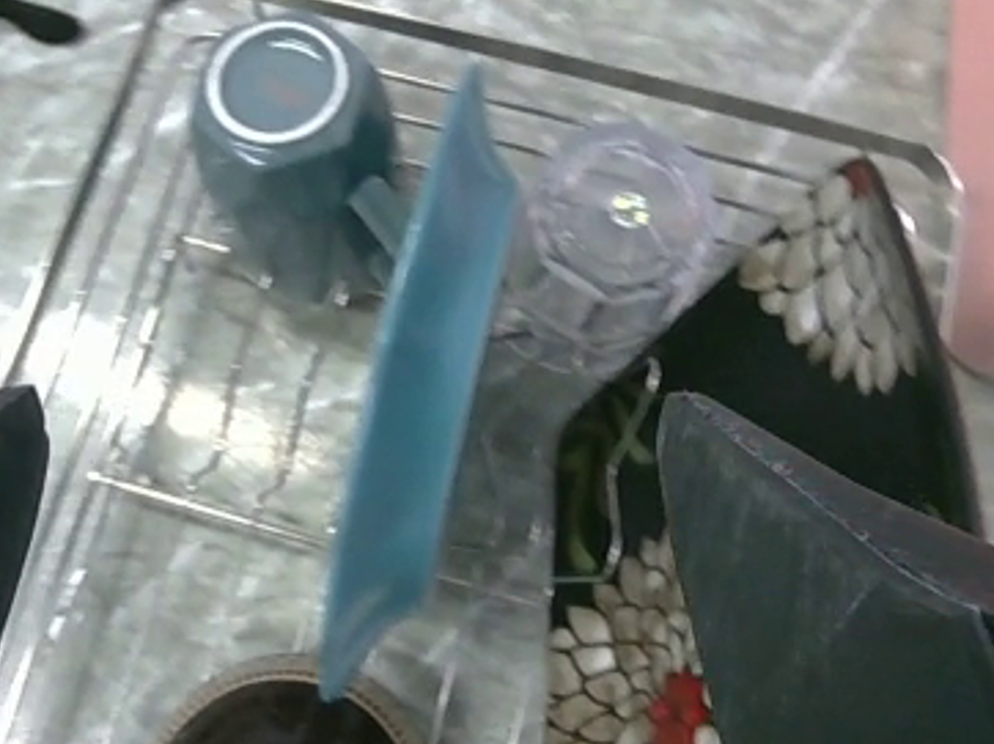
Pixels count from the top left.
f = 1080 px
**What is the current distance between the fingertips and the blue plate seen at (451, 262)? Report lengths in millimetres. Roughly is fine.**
138

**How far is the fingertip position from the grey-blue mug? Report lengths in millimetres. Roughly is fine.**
226

